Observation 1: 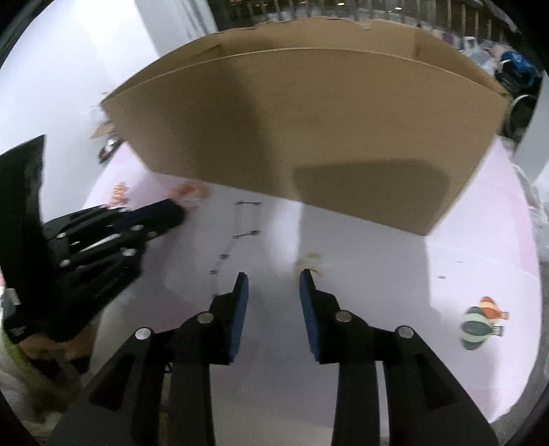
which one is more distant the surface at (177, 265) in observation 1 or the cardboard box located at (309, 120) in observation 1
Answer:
surface at (177, 265) in observation 1
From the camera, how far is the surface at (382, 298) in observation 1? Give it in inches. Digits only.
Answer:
4.4
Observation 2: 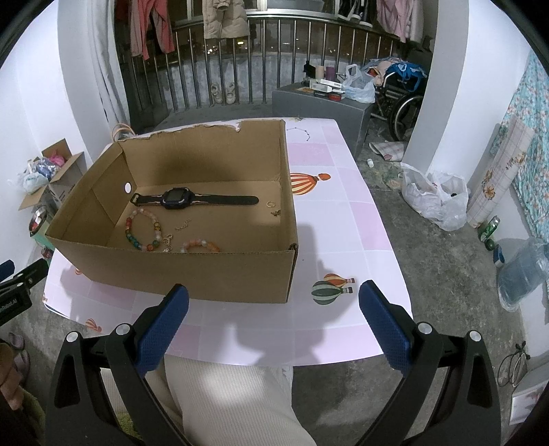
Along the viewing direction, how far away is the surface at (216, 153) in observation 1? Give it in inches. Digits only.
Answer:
5.6
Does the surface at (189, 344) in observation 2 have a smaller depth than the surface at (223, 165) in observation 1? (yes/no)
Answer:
no
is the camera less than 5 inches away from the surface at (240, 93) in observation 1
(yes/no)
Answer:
yes
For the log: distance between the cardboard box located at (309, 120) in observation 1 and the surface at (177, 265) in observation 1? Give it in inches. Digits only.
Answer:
5.4
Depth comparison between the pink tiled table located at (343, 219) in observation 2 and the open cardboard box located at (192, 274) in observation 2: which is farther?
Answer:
pink tiled table
